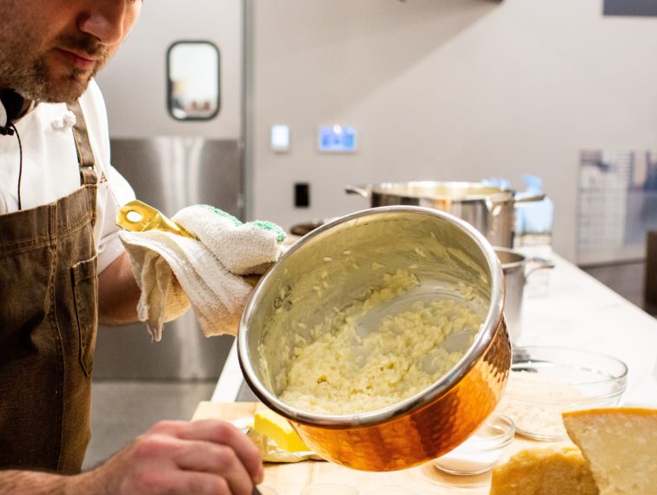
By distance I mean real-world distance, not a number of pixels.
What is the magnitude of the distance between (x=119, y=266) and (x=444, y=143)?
129 inches

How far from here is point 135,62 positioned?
4.65 m

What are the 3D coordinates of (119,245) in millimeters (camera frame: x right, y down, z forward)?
(-450, -5, 1748)

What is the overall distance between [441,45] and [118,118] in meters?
1.89

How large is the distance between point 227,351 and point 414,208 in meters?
3.79

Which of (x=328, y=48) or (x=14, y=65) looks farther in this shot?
(x=328, y=48)

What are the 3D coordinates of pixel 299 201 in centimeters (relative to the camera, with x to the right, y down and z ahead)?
(-17, -26, 473)

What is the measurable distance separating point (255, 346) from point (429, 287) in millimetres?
314

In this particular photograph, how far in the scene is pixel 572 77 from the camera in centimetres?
473

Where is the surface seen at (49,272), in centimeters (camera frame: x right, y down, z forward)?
(-47, 4, 135)

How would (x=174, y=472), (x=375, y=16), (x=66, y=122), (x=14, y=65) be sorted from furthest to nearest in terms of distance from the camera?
(x=375, y=16) → (x=66, y=122) → (x=14, y=65) → (x=174, y=472)

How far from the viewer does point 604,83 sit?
15.6 ft

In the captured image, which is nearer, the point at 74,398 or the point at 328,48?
the point at 74,398

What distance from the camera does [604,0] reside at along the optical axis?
4.69m

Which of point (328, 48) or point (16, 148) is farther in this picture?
point (328, 48)

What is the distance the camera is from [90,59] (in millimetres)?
1300

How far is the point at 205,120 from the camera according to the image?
4.71m

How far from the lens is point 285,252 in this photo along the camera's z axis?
1.28 meters

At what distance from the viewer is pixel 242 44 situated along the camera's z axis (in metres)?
4.66

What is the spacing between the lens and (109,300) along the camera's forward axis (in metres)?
1.73

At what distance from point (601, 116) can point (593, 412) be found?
3.96m

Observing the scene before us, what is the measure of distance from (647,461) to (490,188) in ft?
5.57

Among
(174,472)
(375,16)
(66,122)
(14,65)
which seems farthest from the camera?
(375,16)
